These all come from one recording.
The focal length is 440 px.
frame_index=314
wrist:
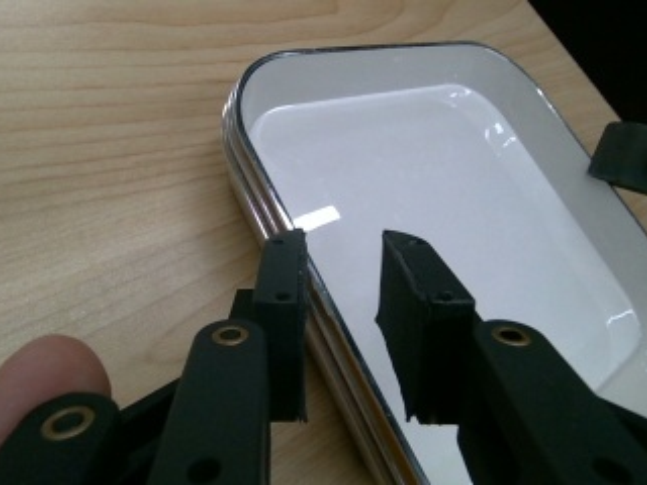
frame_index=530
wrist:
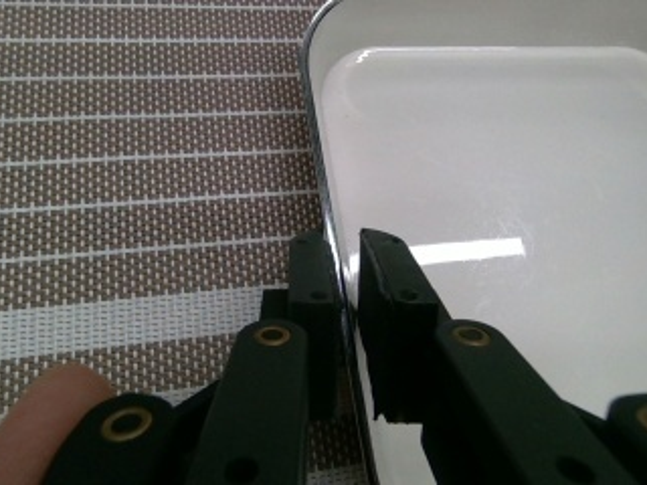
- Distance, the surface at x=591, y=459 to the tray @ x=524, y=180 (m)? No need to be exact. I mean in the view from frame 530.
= 0.09
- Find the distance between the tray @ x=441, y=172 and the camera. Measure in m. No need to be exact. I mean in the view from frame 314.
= 0.19
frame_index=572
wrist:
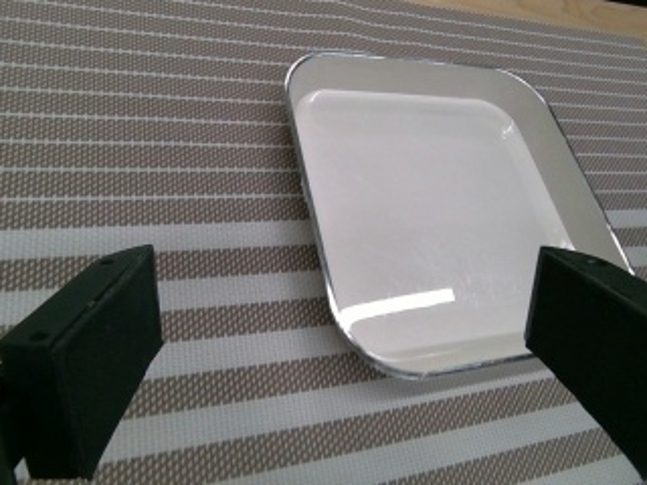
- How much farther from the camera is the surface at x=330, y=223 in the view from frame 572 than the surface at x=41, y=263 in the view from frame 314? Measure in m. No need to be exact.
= 0.08
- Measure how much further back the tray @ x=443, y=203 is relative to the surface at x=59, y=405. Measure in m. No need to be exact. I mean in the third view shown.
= 0.15
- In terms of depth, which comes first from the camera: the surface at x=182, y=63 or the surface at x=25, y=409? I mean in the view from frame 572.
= surface at x=25, y=409
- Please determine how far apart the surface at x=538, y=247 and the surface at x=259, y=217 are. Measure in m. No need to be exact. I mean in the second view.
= 0.07
